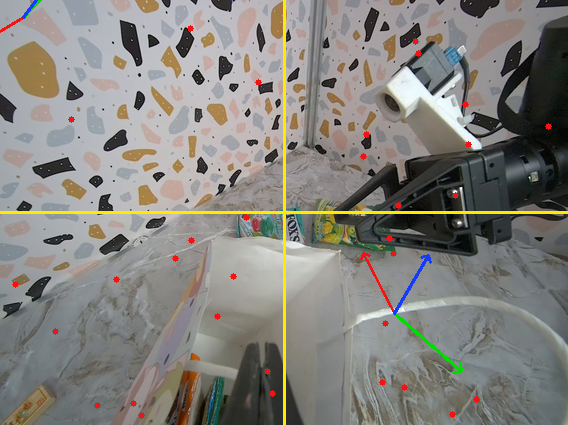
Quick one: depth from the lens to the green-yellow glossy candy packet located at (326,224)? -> 52.0 centimetres.
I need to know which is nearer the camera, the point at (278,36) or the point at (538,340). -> The point at (538,340).
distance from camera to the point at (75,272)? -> 47.5 centimetres.
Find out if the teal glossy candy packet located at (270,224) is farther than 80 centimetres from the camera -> No.
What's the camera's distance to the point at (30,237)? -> 39.4 centimetres.
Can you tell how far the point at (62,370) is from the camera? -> 33.6 centimetres.
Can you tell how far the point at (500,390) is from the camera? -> 33.9 centimetres.
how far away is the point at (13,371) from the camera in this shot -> 33.2 centimetres.
